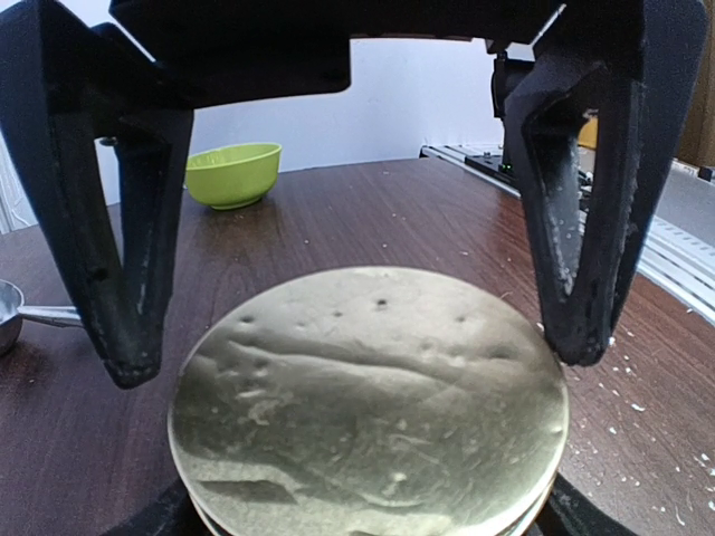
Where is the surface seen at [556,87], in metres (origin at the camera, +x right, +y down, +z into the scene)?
(0.043, -0.044, 0.071)

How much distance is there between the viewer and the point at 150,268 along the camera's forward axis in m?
0.078

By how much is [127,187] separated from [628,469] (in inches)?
7.49

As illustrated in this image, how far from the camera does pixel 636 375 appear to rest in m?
0.148

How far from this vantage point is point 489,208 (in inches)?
13.34

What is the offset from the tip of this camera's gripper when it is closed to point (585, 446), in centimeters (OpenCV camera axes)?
(8.4, 1.2, 2.7)

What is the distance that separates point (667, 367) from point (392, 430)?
175 mm

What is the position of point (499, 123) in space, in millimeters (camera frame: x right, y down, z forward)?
(237, -279, 607)

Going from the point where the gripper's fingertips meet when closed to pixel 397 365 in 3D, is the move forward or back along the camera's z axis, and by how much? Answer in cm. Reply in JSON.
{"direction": "back", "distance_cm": 1.9}

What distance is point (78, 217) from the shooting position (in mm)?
52

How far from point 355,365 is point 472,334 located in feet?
0.086

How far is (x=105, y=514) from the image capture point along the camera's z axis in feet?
0.314

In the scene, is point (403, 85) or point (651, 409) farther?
point (403, 85)

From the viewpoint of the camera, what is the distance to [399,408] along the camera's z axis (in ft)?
0.215

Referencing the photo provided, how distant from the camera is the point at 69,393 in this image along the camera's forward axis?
145 mm

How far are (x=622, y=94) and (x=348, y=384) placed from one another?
0.074 m

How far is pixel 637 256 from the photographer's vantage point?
5.7 cm

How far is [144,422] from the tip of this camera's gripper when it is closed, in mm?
107

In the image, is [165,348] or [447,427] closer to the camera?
[447,427]

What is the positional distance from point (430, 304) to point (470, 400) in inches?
1.14

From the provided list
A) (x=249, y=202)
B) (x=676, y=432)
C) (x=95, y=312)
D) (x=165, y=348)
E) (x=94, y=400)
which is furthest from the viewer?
(x=249, y=202)

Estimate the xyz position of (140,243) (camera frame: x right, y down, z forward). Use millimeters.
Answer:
(-55, -9, 79)

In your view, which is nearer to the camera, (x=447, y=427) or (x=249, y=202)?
(x=447, y=427)

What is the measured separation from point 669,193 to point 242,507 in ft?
1.938

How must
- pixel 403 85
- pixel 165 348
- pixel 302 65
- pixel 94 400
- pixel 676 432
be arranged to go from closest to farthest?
1. pixel 302 65
2. pixel 676 432
3. pixel 94 400
4. pixel 165 348
5. pixel 403 85

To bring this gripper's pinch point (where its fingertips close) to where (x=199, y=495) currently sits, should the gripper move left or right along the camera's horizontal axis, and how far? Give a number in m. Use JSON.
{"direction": "left", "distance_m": 0.029}

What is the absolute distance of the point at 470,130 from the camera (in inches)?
23.63
